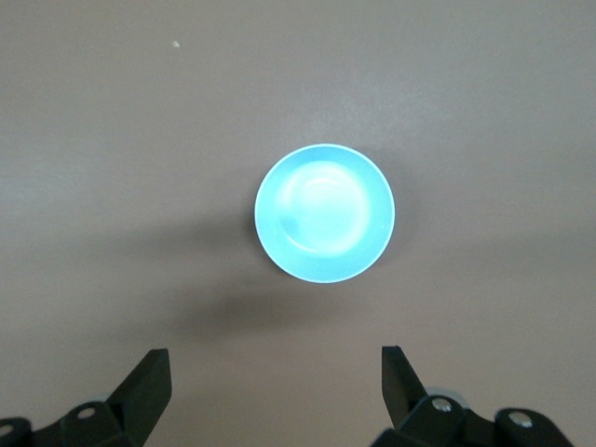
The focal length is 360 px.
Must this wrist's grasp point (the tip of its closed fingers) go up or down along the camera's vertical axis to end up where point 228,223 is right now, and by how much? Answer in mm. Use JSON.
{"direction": "up", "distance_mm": 62}

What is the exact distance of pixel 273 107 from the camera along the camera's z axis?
33.5 centimetres

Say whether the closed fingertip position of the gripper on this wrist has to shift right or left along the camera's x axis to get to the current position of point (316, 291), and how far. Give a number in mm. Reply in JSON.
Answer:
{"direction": "right", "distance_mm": 27}

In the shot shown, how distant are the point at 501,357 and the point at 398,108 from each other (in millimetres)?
274

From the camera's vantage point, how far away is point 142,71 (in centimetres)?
33.1

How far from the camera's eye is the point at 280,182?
34.1 centimetres

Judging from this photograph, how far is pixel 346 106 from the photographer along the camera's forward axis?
1.098 ft

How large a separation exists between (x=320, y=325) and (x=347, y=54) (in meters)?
0.262

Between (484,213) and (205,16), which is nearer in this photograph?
(205,16)

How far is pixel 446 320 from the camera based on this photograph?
364mm

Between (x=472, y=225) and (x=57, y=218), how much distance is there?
0.408m

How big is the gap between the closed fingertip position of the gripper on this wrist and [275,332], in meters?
0.212

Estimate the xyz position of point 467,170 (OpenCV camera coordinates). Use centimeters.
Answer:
(16.0, -5.2, 34.3)

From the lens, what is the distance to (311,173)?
1.119ft

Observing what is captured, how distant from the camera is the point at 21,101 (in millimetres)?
336

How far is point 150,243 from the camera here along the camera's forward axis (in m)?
0.355

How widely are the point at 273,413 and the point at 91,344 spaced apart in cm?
20.4

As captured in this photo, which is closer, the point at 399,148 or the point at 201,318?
the point at 399,148

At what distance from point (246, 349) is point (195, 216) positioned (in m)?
0.146

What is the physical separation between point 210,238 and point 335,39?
0.219 meters

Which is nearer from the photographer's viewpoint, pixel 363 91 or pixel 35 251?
pixel 363 91

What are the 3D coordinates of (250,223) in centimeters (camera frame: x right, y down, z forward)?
(-4.8, -0.1, 35.2)

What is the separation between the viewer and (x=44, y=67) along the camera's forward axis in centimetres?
33.1

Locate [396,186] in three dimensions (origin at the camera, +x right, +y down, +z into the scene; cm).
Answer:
(9.2, -3.7, 34.6)

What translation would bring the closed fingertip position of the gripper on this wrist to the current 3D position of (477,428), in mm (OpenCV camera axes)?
(61, -2, -63)
